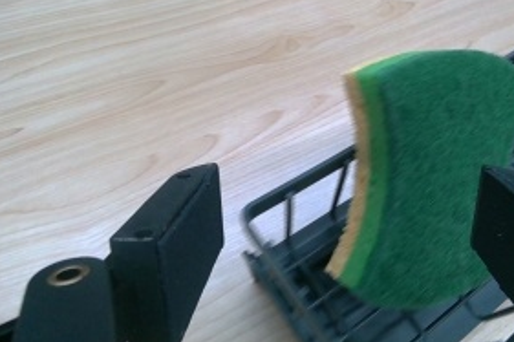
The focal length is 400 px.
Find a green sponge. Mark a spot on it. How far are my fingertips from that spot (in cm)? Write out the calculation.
Where the fingertips would meet: pixel (347, 191), depth ≈ 11.2 cm
Green sponge: pixel (438, 99), depth ≈ 13.6 cm
Ahead = object depth - fingertip depth = 13.6 - 11.2 = 2.4 cm
Right of the fingertips ≈ 3.3 cm
Down from the fingertips ≈ -3.0 cm
Distance = √(ahead² + right² + down²) = √(2.4² + 3.3² + (-3.0)²) = 5.1 cm
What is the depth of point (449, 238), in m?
0.156
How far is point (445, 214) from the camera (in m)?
0.151
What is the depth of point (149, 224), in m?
0.072
